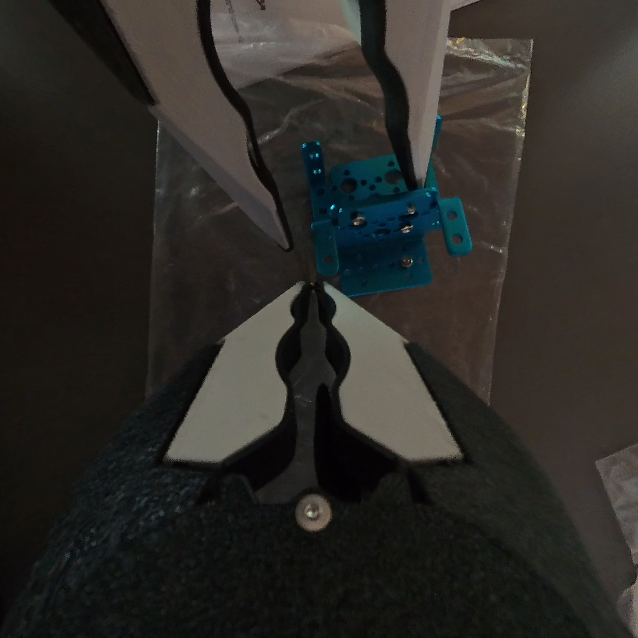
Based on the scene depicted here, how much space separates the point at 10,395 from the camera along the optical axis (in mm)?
160

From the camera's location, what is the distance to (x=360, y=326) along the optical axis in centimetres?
10.3

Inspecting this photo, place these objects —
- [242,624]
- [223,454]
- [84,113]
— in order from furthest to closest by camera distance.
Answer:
[84,113]
[223,454]
[242,624]

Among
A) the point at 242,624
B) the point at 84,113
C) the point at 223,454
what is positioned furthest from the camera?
the point at 84,113

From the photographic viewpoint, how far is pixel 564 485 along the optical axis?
0.16 meters

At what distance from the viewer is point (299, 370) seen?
0.520 ft

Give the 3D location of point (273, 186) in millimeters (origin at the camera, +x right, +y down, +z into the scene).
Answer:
(-16, -48, 111)

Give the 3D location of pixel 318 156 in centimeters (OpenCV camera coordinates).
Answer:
(0.0, -7.2, 13.5)

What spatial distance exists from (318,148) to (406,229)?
0.171 feet

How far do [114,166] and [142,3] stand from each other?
0.10m

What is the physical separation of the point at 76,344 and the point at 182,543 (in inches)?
6.01

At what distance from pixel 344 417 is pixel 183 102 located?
9.4 centimetres

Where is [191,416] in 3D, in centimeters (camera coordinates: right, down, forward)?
(-3.0, 2.3, 7.2)

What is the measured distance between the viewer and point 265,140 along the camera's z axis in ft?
0.49

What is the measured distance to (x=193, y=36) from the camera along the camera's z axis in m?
0.07

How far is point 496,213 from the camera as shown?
0.15 metres

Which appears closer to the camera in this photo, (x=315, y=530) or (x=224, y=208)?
(x=315, y=530)

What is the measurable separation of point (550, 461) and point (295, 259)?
0.17 metres

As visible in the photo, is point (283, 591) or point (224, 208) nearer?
point (283, 591)

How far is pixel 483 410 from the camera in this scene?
74mm

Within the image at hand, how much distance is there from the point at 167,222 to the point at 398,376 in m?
0.14

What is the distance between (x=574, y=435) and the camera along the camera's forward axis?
6.29 inches

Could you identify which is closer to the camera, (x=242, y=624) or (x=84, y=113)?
(x=242, y=624)
